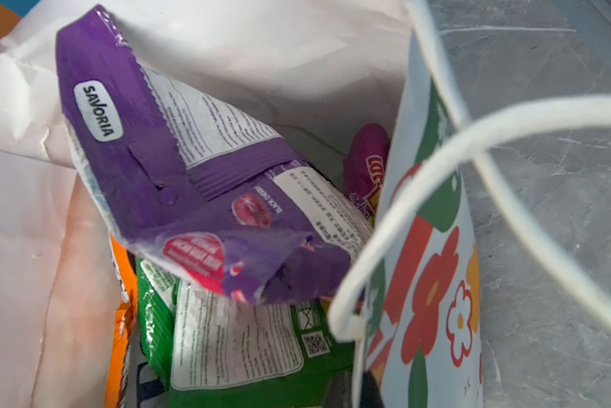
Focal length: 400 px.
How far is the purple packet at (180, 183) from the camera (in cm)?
13.6
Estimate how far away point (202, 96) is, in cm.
14.8
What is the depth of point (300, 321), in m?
0.192
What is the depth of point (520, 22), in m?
0.362
